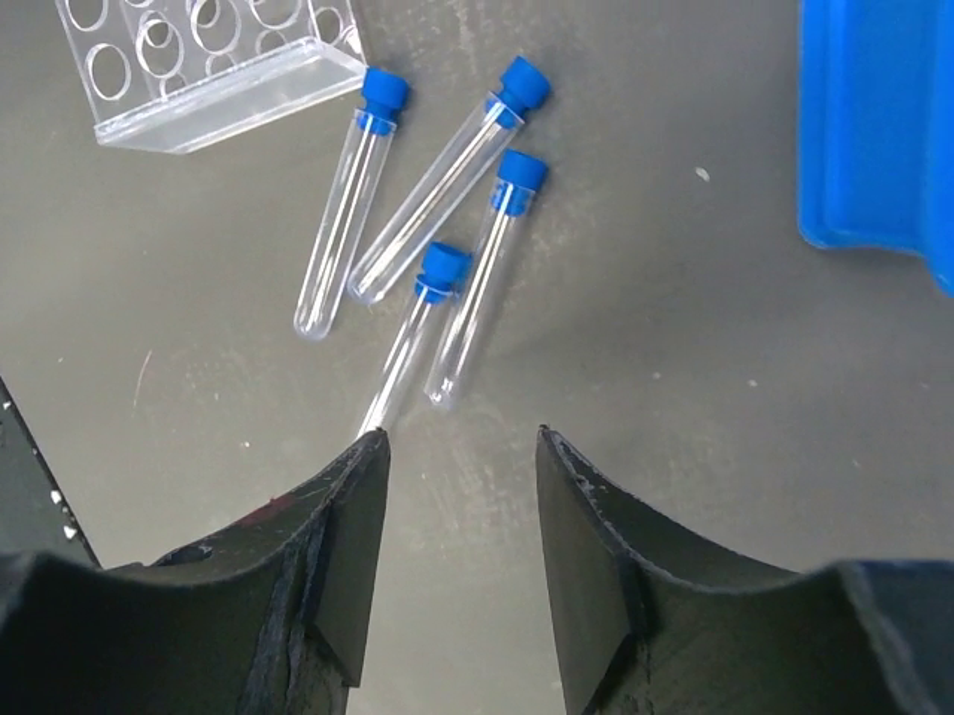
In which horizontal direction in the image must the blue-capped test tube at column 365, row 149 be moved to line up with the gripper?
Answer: right
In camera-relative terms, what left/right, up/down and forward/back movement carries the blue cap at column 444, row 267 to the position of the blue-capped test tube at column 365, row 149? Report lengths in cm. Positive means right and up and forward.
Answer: -2.5, +3.7, +0.1
